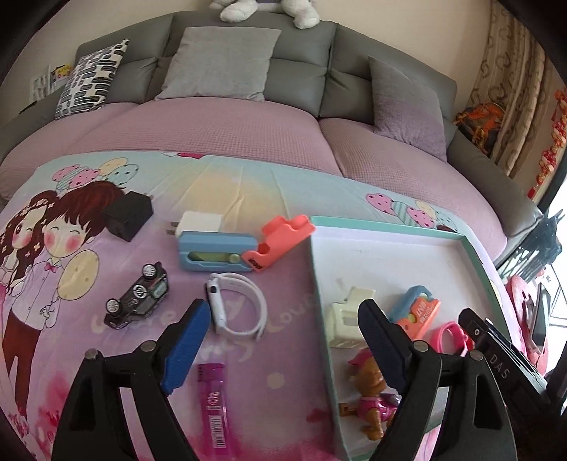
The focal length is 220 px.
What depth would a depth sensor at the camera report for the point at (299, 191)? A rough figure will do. 0.30 meters.
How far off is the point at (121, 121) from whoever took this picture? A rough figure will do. 0.42 meters.
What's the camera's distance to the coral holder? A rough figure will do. 0.19 meters.
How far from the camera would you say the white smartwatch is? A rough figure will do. 0.18 meters.
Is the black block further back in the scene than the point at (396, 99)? No.
